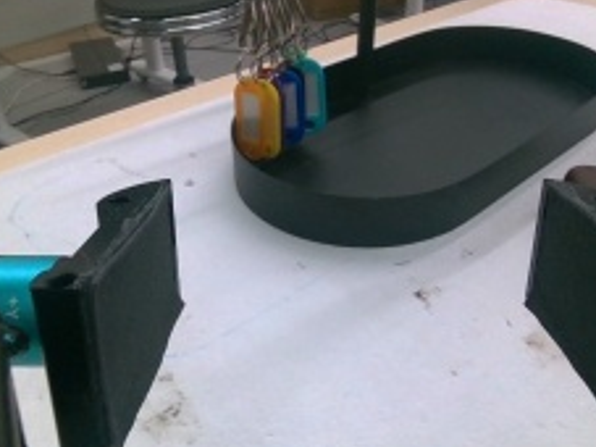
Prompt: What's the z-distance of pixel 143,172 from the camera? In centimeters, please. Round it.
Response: 35 centimeters

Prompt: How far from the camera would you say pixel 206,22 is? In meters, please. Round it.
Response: 1.09 meters

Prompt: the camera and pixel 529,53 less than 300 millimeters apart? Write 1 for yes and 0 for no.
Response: 0

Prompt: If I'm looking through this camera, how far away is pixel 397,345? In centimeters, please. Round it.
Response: 23 centimeters

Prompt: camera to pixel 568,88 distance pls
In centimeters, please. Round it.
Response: 43 centimeters

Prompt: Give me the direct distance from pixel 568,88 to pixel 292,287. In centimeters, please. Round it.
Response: 30 centimeters

